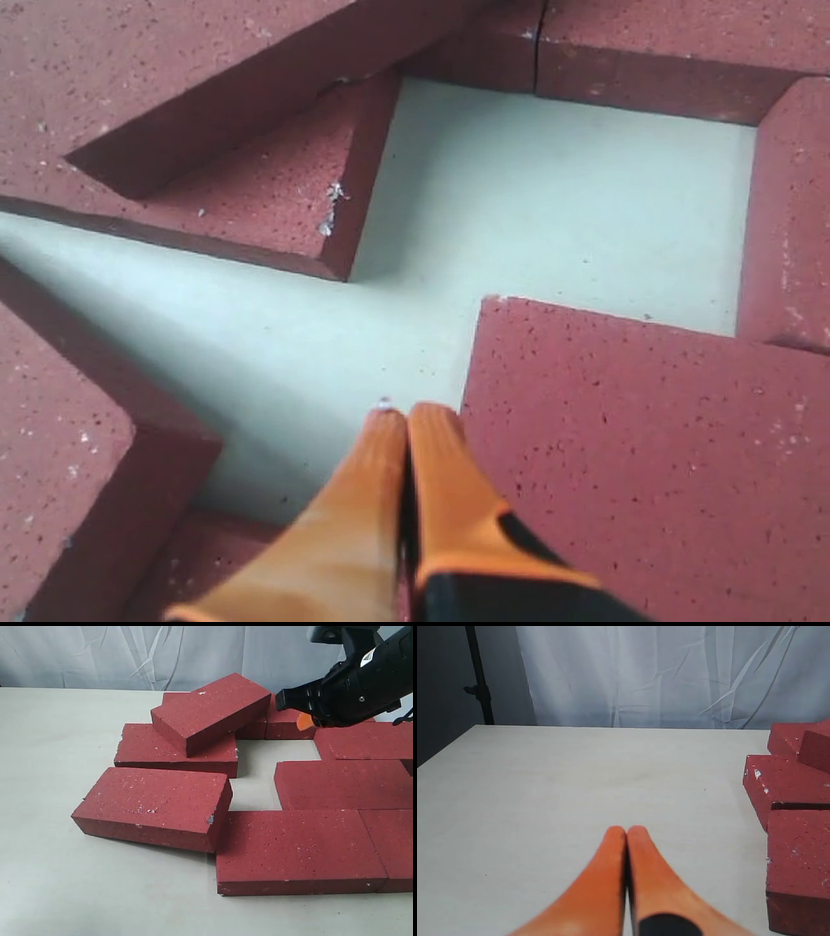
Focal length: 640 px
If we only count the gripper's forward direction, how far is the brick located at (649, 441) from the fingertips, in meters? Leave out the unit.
0.108
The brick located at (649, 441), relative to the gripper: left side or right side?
right
